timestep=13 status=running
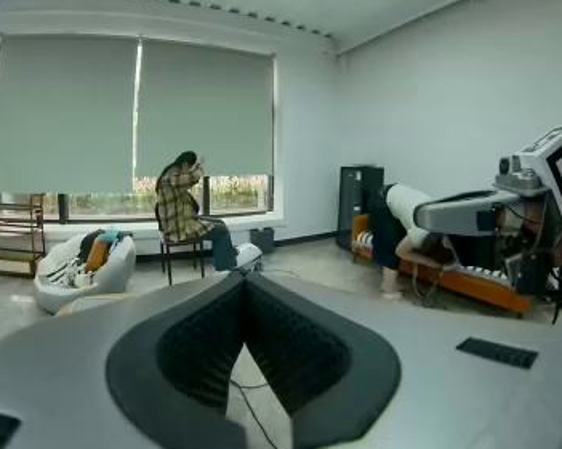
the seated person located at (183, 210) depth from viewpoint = 2.09 metres.
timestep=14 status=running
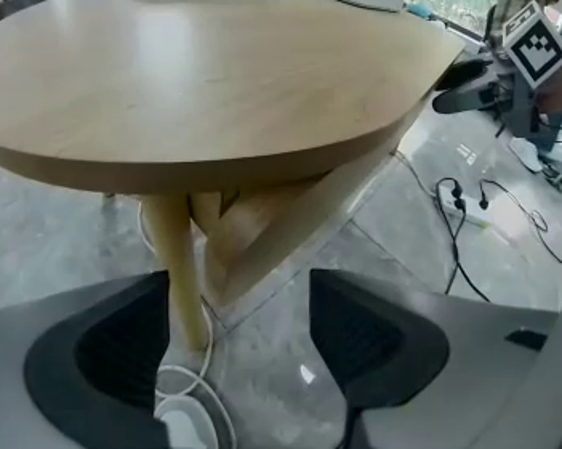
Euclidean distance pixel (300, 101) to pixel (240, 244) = 0.06 metres.
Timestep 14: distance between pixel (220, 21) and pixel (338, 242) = 0.55 metres.
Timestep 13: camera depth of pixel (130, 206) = 2.58 metres.
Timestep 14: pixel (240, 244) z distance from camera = 0.10 metres.
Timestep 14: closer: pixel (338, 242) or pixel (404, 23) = Pixel (404, 23).
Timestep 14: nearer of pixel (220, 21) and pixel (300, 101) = Pixel (300, 101).
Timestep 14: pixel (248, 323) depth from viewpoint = 0.48 metres.
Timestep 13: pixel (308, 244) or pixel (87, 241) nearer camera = Pixel (87, 241).
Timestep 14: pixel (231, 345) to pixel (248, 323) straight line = 0.05 metres.
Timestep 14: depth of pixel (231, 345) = 0.45 metres.
